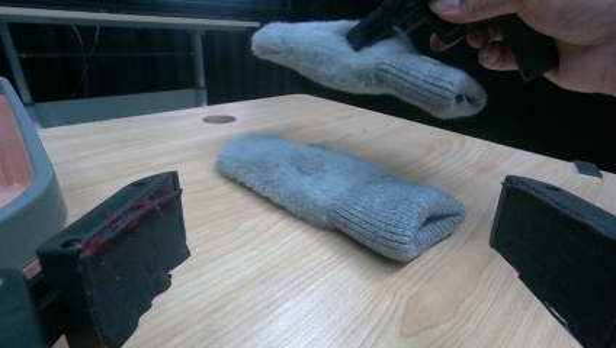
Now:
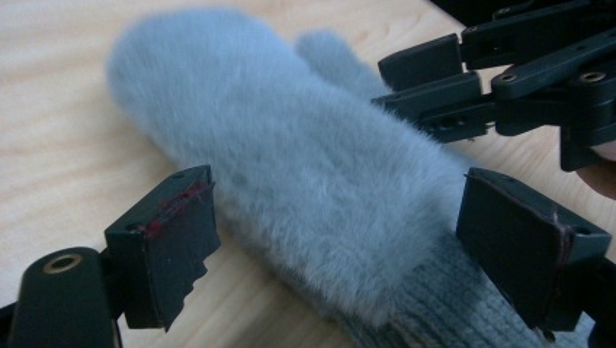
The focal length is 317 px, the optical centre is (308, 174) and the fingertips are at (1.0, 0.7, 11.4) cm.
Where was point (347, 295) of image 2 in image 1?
[325, 159]
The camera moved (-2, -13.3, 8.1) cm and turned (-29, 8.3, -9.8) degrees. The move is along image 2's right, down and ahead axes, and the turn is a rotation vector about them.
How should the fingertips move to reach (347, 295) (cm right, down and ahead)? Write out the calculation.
In image 1: (325, 159)
Lens distortion: small
Corrected for the turn = (325, 159) rotated by (29, -8.3, 9.8) degrees = (295, -22)
Shift in y = -22 − 295 = -317 px
Pixels from centre = -22 − 174 = -196 px
Depth = (focal length × move down − pixels from centre × move ahead) ÷ shift = (317 × (-13.3) − (-196) × 8.1) ÷ (-317) = (-4216.1 − (-1587.6)) ÷ (-317) = -2628.5 ÷ (-317) = 8.3 cm
Right of the camera = (x − centre x) × depth ÷ focal length = (347 − 308) × 8.3 ÷ 317 = 1.0 cm
Down from the camera = (y − centre y) × depth ÷ focal length = (295 − 174) × 8.3 ÷ 317 = 3.2 cm
Offset = (right, down, depth) − fingertips = (1.0, 3.2, 8.3) − (1.0, 0.7, 11.4) = (0.0, 2.5, -3.1) cm
Between the fingers? maybe
